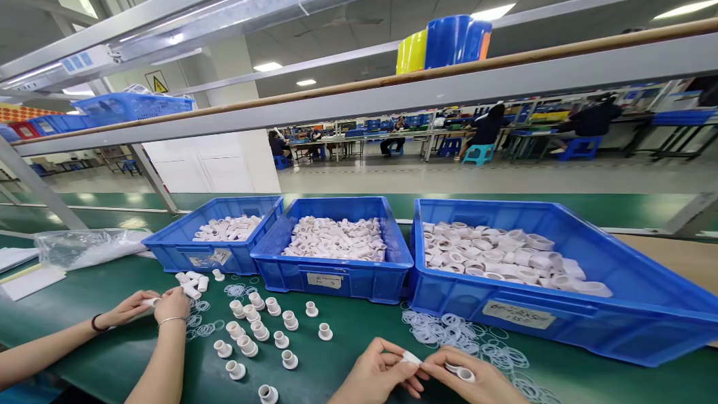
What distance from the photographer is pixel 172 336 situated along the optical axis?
0.311 m

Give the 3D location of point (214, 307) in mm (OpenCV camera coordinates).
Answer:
(-366, 368, 451)

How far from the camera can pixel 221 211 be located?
2.947 ft

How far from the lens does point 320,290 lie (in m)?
0.523

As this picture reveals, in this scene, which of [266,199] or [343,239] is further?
[266,199]

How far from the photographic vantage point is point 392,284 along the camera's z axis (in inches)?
19.74

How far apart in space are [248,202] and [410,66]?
814 mm

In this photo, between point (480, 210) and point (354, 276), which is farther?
point (480, 210)

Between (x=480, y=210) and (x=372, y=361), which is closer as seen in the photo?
(x=372, y=361)

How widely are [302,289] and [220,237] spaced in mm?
492

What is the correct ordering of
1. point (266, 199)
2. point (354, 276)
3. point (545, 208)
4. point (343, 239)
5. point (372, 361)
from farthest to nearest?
point (266, 199)
point (545, 208)
point (343, 239)
point (354, 276)
point (372, 361)

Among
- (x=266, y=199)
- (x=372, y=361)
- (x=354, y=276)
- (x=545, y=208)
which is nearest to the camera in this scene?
(x=372, y=361)

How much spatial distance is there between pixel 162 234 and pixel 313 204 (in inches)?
22.73

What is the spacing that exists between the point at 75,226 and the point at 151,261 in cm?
42.0

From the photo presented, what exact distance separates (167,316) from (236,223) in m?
0.559

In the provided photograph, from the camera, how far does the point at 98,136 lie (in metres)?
0.406

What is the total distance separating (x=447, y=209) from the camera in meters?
0.869

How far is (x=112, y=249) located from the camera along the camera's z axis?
1.883 feet

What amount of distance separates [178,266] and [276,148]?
5.519m

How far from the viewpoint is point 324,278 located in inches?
19.36

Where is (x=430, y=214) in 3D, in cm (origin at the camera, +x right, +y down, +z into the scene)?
(24.5, 6.4, 88.2)

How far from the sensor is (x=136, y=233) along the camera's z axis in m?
0.656

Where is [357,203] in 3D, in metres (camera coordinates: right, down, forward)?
(-0.011, 0.006, 0.886)
